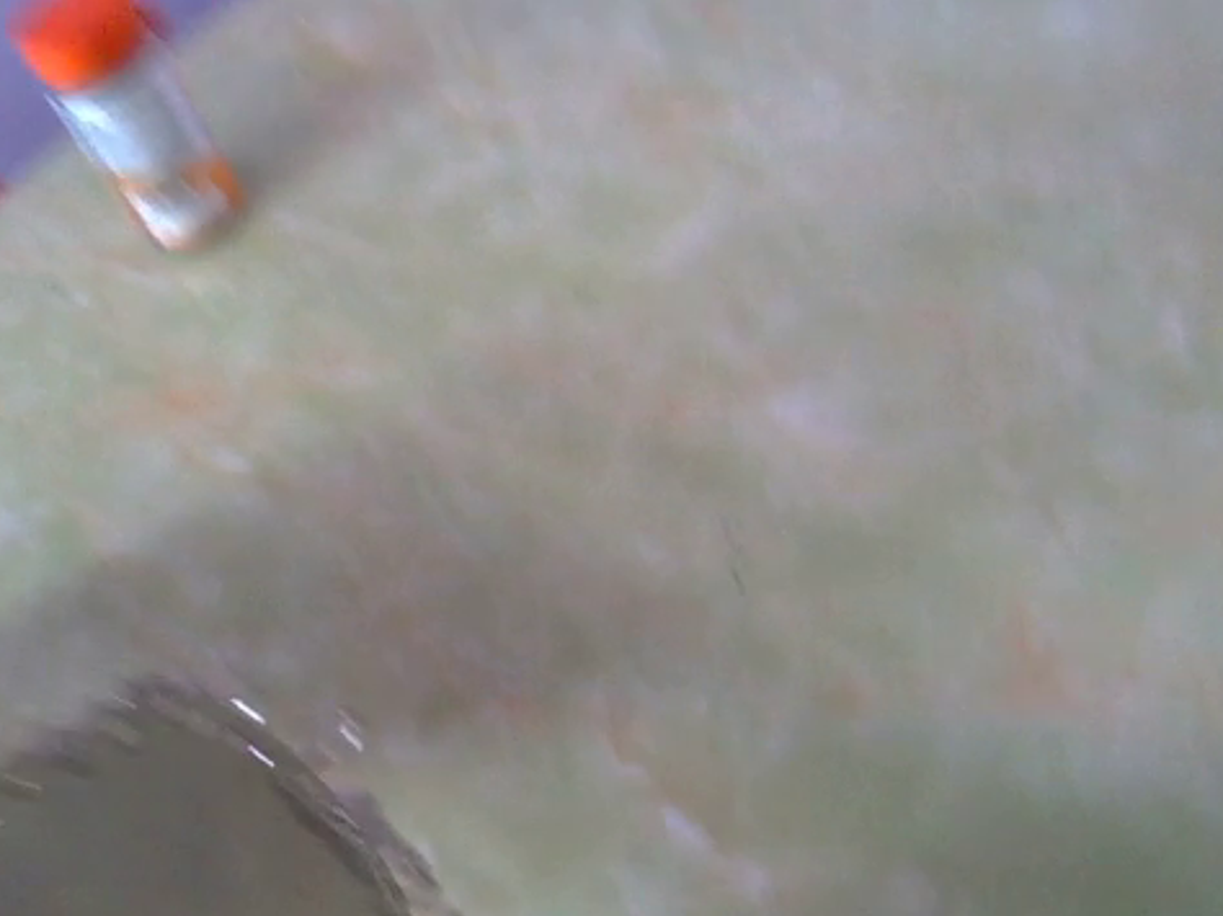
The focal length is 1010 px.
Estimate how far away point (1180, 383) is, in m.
0.302
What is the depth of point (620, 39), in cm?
47.9
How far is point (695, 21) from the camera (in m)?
0.471
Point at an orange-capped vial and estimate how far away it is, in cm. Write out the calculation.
Position in the image: (127, 109)
Opposite edges: (80, 147), (177, 88)
Apparent size = sqrt((177 - 80)^2 + (147 - 88)^2) = 114 px
True size ≈ 5.1 cm
Distance = focal length * true size / apparent size = 1010 * 5.1 / 114 = 45.2 cm
